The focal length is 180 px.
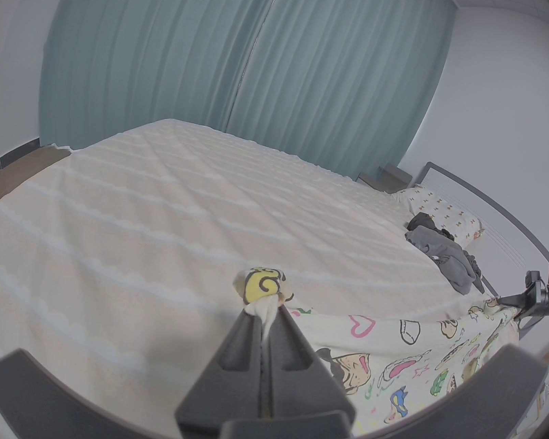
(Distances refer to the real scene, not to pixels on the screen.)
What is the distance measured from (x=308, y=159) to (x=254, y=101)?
61.4cm

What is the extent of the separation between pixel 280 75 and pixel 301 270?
124.0cm

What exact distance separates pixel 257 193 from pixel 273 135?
94.6 cm

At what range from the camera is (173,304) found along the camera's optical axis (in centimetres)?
15.4

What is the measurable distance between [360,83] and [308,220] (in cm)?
139.6

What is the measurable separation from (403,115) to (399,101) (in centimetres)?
15.2

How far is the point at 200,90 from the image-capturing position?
0.91 meters

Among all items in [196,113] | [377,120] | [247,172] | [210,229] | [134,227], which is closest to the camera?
[134,227]

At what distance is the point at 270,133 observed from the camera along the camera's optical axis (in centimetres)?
118.8

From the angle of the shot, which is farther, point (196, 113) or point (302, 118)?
point (302, 118)

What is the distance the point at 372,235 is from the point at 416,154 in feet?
5.14

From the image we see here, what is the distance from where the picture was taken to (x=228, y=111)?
102.5 cm

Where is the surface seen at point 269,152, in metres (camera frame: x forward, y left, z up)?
(0.901, 0.022, 0.359)

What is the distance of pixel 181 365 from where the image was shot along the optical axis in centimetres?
11.3

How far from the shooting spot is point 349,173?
5.146 ft

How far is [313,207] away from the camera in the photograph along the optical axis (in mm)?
498

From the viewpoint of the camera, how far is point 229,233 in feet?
0.91

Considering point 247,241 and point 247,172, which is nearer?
point 247,241

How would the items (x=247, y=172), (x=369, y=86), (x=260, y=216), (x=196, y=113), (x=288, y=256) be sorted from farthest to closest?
(x=369, y=86) > (x=196, y=113) > (x=247, y=172) > (x=260, y=216) > (x=288, y=256)

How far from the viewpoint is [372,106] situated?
121.0cm

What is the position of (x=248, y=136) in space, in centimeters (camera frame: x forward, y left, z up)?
(116.4, 18.1, 59.1)

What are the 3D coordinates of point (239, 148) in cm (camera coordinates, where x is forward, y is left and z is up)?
(75.0, 15.6, 32.3)

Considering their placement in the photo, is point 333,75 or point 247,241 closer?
point 247,241
